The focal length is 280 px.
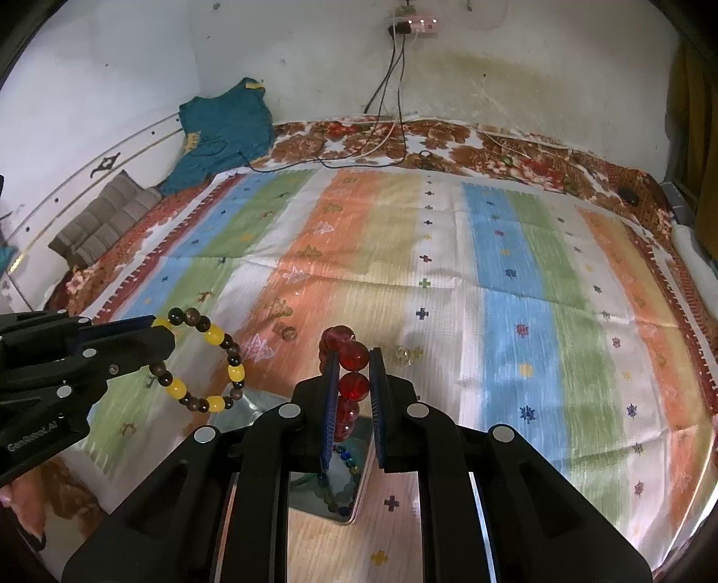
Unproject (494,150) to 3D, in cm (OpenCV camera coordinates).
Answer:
(43.2, -45.5, 71.6)

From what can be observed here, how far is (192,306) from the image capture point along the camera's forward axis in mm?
379

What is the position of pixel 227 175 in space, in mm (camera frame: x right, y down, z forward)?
(-410, -370, 740)

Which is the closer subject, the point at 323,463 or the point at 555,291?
the point at 323,463

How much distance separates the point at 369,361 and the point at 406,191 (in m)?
0.541

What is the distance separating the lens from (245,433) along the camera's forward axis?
70 millimetres

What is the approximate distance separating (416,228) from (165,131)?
110.4 centimetres

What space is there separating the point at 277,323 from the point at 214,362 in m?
0.099

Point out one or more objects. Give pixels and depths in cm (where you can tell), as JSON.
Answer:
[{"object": "yellow bracelet", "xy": [202, 358]}, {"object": "brown floral bedspread", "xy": [515, 152], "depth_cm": 69.9}, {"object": "wall socket", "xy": [414, 22]}, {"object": "wide bed", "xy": [515, 314], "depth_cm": 33.4}]

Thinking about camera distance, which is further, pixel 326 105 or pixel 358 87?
pixel 326 105

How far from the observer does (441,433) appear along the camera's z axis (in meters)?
0.067

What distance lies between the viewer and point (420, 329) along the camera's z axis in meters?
0.333

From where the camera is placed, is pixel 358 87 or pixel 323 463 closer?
pixel 323 463

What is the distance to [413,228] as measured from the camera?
48.2 centimetres

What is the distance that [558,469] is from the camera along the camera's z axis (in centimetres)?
18.8

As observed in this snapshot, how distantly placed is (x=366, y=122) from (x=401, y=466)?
1.057 metres

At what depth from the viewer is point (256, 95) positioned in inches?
34.45

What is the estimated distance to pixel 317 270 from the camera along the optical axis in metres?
0.419
